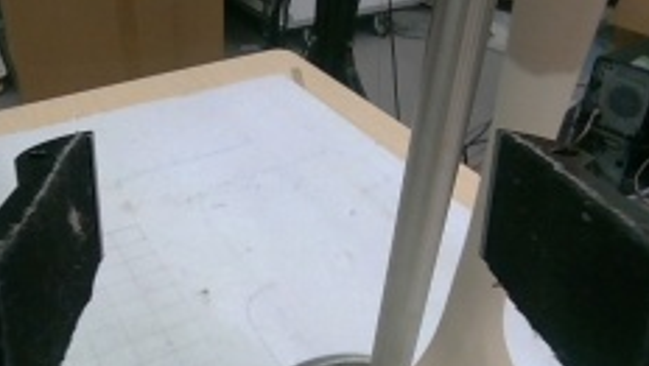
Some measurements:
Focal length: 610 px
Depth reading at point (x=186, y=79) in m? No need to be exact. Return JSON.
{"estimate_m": 0.75}
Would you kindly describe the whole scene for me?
A table with a pale wood edge is covered by a white sheet with faint lines and marks on it. A metal pole and a beige, curved upright object stand on the right, between two black gripper fingers. Cables, a brown box-like surface and dark equipment can be seen in the background.
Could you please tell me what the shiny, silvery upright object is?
It is a metal pole.
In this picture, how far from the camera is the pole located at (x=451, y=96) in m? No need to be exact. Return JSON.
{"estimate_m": 0.21}
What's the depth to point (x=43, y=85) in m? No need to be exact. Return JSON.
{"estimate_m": 1.97}
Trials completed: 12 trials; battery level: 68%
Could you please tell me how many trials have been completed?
12 trials have been completed.
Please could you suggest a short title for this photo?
Gripper Over a White-Covered Table
